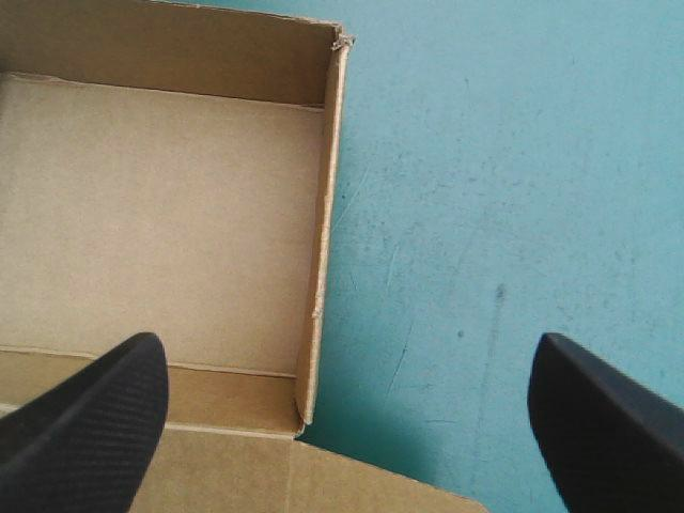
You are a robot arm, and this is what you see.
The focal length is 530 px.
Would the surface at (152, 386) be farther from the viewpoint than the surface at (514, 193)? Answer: no
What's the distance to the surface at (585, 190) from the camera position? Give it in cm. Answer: 35.3
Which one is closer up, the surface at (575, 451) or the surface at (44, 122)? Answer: surface at (575, 451)
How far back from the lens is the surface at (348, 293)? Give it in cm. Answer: 33.9
